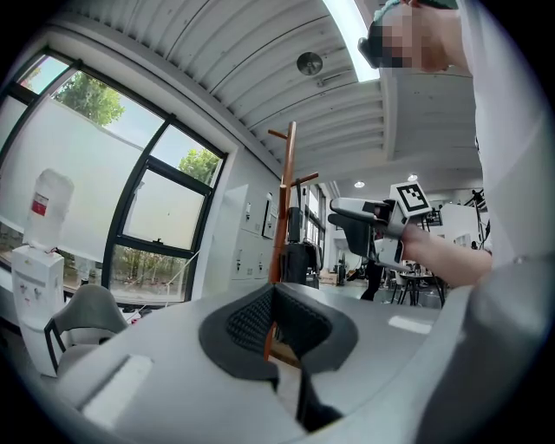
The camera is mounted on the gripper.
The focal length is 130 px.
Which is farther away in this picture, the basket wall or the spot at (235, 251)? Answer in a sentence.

I can't tell, because I don't see any basket wall.

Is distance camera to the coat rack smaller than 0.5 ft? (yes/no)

no

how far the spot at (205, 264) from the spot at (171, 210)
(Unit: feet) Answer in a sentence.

The distance of the spot at (205, 264) from the spot at (171, 210) is about 2.4 ft.

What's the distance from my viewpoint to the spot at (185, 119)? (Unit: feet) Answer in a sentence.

The depth of the spot at (185, 119) is 4.0 ft.

